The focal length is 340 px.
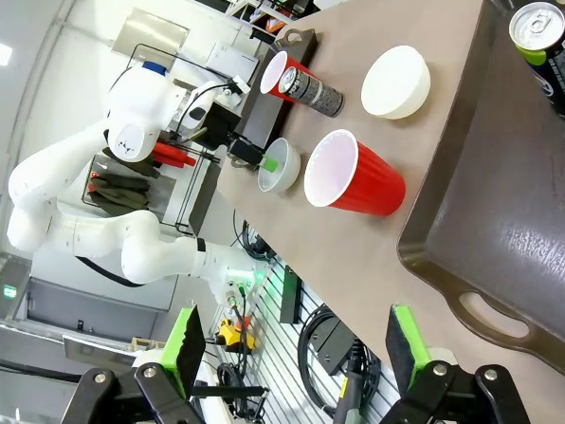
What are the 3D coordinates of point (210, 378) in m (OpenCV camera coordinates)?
(-0.227, 0.526, 0.983)

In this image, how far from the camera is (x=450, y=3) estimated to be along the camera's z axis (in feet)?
1.39

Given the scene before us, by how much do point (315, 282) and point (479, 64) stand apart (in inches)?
15.71

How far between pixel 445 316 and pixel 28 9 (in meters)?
4.24

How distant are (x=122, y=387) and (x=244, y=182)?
0.83 meters

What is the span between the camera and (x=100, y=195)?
3821mm

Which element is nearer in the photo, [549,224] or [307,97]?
[549,224]

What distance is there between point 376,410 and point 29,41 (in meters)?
4.30

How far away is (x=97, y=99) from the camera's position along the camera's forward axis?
3.48m

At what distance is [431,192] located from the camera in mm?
375

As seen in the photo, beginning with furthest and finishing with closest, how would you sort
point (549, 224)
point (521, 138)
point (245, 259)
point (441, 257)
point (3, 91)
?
point (3, 91)
point (245, 259)
point (441, 257)
point (521, 138)
point (549, 224)

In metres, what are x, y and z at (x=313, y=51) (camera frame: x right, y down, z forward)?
(0.073, -0.386, 0.766)

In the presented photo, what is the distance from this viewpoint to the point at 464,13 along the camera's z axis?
39.4 cm

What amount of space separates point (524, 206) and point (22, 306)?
5216 mm

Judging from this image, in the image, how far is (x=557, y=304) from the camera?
226mm

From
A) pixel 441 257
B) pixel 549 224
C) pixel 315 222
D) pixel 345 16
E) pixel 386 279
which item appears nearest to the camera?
pixel 549 224

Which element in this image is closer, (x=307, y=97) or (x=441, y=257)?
(x=441, y=257)

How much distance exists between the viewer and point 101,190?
3.79m

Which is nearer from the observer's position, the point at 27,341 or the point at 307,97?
the point at 307,97

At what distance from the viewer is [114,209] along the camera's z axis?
3.93 metres

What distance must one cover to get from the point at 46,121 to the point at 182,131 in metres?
3.94

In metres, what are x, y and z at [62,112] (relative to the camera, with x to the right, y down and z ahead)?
(-2.617, -1.185, 3.378)

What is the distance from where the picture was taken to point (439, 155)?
369 millimetres
